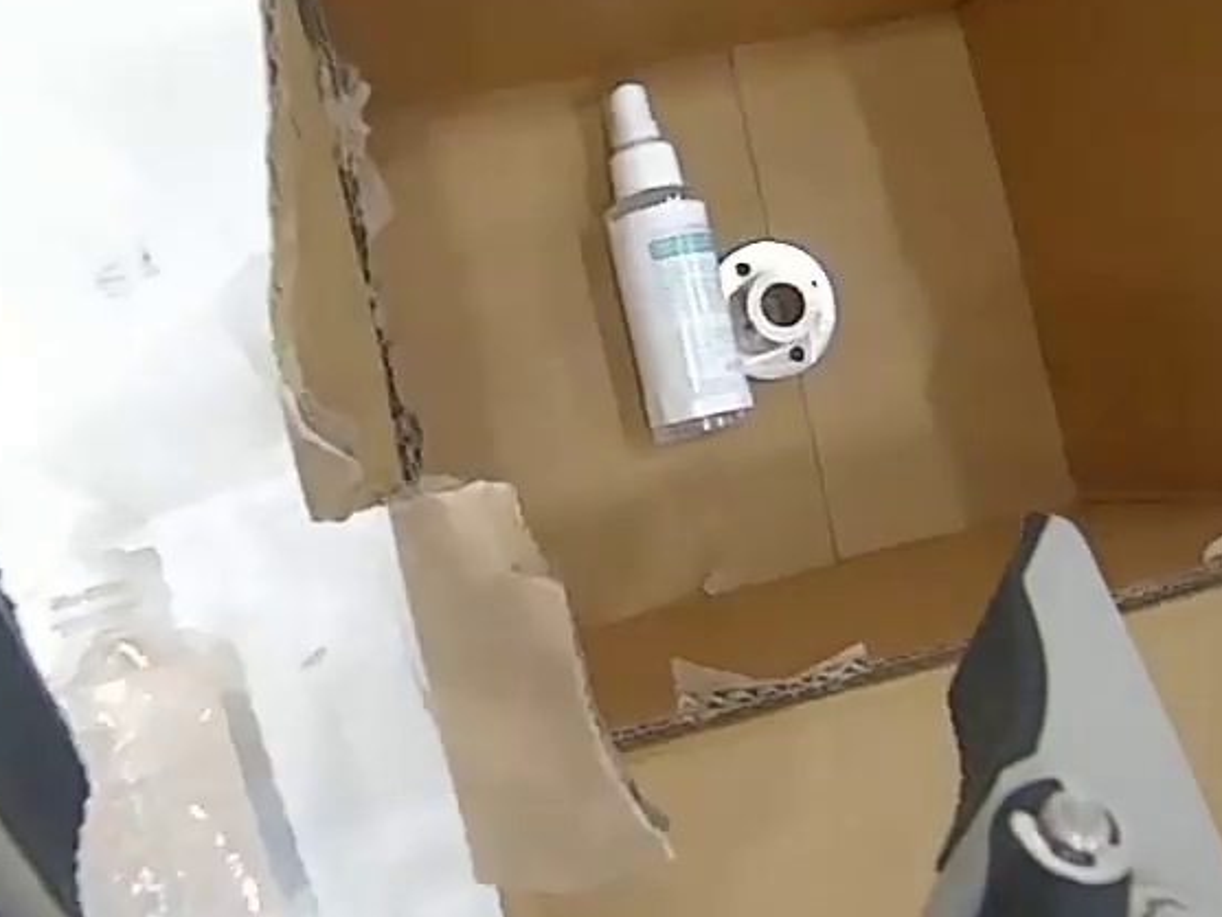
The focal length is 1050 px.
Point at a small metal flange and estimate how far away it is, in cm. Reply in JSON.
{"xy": [777, 306], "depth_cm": 42.0}
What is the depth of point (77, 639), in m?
0.389
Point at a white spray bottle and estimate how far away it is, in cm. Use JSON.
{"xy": [674, 270], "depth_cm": 39.0}
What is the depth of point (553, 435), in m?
0.421
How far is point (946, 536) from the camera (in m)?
0.437
